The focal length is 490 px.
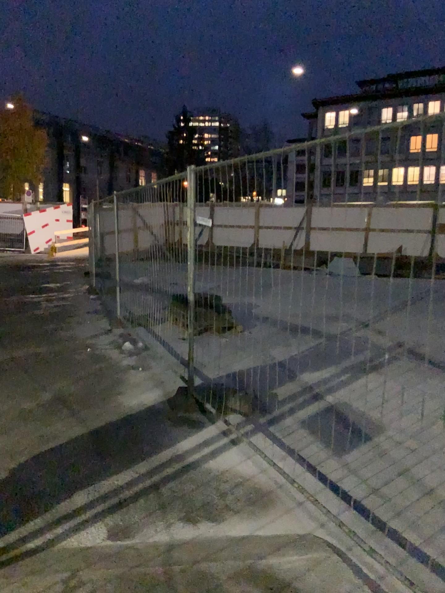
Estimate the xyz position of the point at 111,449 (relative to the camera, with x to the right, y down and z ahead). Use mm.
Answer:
(-742, 1072, 3312)

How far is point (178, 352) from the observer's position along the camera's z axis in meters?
4.44

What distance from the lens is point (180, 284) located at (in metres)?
4.57

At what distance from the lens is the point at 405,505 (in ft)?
8.89

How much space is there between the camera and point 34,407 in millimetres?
4004

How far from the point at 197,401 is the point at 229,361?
77 centimetres

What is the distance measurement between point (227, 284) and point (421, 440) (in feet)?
5.77

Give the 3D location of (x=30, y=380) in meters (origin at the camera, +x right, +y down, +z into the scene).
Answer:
(-1.81, 0.85, 4.65)

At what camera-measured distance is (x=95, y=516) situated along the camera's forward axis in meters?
2.57

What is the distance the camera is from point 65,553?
7.45ft

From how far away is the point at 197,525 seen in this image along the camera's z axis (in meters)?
2.49

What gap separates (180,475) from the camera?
300 centimetres

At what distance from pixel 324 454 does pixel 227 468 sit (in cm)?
70

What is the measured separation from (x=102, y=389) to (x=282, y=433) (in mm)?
1730

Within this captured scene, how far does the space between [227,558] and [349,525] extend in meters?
0.66

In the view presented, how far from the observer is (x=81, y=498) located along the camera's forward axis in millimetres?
2744

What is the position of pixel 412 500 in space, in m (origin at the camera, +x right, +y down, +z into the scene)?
(1.07, 1.18, 2.76)
